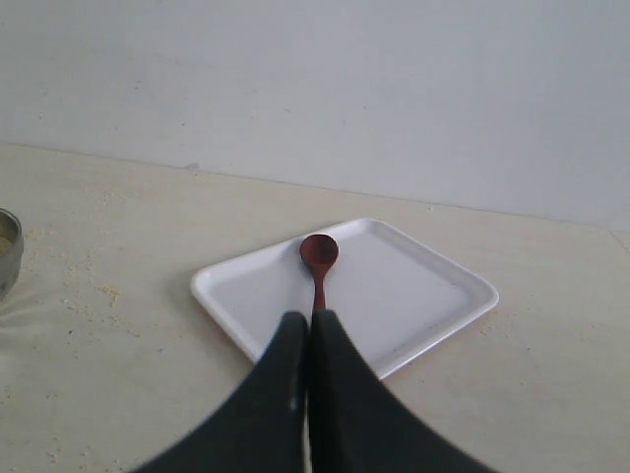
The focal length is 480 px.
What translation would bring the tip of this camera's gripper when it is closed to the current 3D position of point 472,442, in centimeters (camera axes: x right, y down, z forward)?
(11.3, 12.8, 22.4)

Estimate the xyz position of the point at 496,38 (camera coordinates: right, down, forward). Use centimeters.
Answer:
(21.6, -20.8, 57.7)

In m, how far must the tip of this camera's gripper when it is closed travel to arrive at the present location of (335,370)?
0.033

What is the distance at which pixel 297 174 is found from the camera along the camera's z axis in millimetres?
695

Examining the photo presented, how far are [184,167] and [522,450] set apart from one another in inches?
21.54

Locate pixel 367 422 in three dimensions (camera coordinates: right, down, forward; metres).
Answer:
(0.008, 0.030, 0.072)

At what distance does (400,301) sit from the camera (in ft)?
1.572

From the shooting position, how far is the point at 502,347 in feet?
1.438

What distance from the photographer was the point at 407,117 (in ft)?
2.085

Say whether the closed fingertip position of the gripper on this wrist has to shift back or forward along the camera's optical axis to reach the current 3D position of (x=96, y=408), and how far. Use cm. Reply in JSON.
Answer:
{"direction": "forward", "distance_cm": 21.4}

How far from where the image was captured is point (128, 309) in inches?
16.72

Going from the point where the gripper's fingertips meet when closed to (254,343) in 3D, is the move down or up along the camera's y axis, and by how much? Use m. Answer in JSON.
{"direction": "down", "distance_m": 0.073}

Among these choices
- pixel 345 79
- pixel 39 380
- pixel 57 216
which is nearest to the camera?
pixel 39 380

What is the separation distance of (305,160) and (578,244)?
1.236 ft

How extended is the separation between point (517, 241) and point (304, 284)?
30.5 cm

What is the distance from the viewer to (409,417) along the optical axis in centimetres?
7.4

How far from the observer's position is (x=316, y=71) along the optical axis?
0.620 meters

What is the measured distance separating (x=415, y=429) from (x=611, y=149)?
2.220 feet

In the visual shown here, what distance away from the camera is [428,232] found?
619mm

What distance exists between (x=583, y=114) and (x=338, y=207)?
32.6 centimetres

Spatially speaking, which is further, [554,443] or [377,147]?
[377,147]

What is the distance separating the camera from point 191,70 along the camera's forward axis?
0.638 meters

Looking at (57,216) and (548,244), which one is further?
(548,244)

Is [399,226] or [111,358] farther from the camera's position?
[399,226]

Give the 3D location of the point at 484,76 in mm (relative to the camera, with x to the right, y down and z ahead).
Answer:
(211, -171, 599)

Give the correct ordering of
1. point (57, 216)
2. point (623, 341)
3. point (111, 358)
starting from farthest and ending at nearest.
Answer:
point (57, 216) → point (623, 341) → point (111, 358)

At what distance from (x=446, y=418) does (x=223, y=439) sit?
0.336 meters
